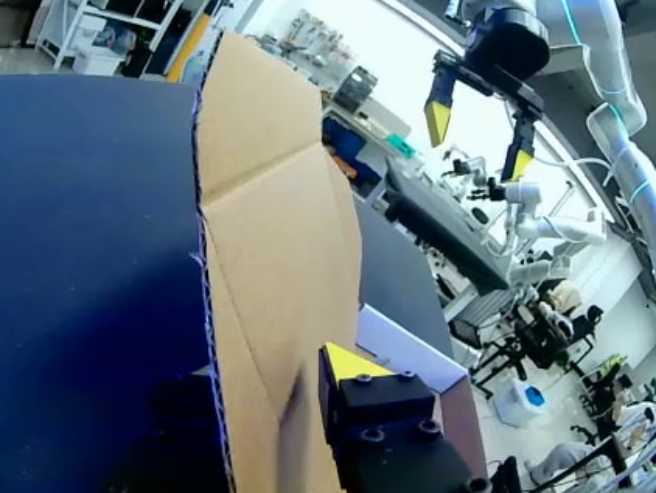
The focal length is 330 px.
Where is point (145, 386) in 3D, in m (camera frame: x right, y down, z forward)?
(-0.093, 0.076, 0.142)

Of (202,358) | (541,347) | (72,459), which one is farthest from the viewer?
(541,347)

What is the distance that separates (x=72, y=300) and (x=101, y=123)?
258mm

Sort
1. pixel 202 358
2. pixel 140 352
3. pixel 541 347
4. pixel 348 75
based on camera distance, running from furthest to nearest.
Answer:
pixel 348 75, pixel 541 347, pixel 202 358, pixel 140 352

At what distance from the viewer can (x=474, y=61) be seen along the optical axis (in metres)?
0.276

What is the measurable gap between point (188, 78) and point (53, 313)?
4155 mm

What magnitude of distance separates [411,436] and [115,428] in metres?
0.134

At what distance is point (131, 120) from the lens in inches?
13.55

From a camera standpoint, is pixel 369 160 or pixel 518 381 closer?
pixel 518 381

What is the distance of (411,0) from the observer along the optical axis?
3.485 metres

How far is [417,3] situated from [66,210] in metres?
4.885

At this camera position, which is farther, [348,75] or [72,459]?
[348,75]

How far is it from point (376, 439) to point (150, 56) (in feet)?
12.171

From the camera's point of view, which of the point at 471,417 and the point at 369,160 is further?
the point at 369,160

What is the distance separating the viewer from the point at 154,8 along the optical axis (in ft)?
7.811

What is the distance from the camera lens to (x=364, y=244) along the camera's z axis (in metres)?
0.510

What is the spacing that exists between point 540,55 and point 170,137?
44.2 centimetres

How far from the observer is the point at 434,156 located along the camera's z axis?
452.1cm

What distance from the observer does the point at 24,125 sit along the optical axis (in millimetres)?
197

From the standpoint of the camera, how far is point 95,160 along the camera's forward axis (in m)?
0.243

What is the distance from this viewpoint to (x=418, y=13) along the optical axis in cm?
358.0

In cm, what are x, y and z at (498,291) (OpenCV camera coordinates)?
(105.2, 28.8, 182.3)

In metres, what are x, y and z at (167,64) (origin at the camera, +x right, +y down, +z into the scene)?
(-1.904, -2.190, 3.170)
